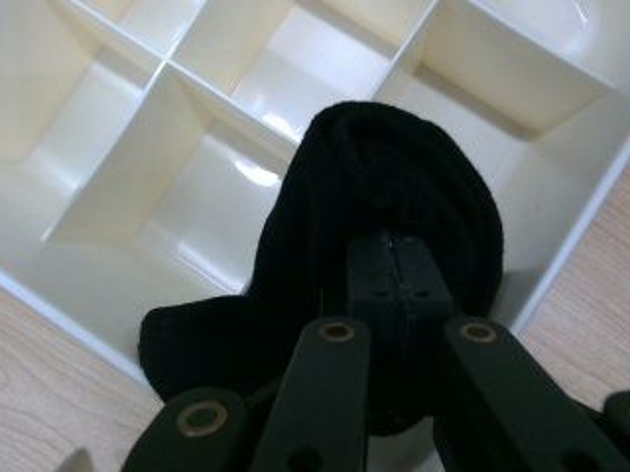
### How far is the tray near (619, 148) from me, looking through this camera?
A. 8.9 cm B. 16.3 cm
A.

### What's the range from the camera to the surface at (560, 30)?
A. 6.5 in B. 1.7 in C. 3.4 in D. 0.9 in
A.

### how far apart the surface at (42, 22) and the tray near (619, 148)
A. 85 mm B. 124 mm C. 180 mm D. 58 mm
C.

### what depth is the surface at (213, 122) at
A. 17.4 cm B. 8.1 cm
A.

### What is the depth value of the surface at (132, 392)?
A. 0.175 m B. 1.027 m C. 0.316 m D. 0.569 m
A.

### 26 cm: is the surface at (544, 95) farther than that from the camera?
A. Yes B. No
B.

